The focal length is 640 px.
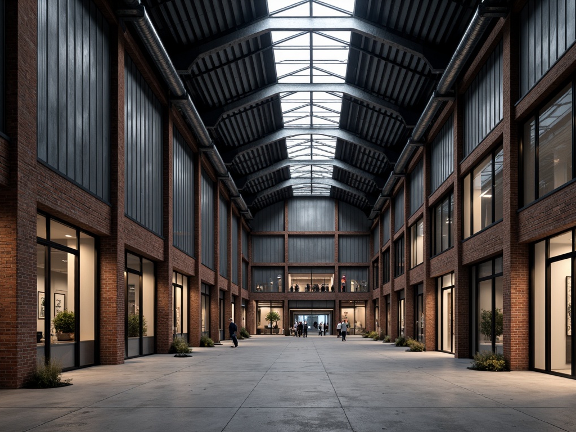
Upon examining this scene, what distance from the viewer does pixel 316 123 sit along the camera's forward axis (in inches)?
1598

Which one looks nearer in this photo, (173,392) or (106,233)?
(173,392)

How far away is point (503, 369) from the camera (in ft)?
62.0

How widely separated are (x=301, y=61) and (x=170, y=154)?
8035 mm

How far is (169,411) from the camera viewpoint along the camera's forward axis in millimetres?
10533

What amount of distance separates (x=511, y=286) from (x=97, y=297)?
13049 millimetres

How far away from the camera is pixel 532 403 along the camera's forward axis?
1140cm

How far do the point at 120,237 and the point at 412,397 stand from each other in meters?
12.2

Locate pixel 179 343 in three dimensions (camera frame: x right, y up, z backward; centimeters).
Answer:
(-468, -554, -2769)

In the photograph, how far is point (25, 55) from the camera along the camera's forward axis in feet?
47.4

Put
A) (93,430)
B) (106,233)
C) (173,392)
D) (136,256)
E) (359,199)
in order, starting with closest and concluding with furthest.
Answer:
(93,430), (173,392), (106,233), (136,256), (359,199)

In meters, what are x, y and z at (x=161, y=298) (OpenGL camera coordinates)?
(-5.56, -3.63, -28.24)

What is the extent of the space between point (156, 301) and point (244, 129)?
14.2 m

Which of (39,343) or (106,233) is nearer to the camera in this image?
(39,343)

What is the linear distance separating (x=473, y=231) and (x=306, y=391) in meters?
13.3

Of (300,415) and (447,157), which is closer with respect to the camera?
(300,415)

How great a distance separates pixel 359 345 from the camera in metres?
39.5

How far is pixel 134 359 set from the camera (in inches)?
950

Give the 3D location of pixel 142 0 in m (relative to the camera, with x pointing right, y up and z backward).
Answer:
(-4.94, 7.30, -21.71)

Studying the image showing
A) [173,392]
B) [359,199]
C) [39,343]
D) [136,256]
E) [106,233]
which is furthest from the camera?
[359,199]

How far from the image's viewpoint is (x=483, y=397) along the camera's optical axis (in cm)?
1224

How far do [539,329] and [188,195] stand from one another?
20360mm

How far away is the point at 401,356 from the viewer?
2732cm
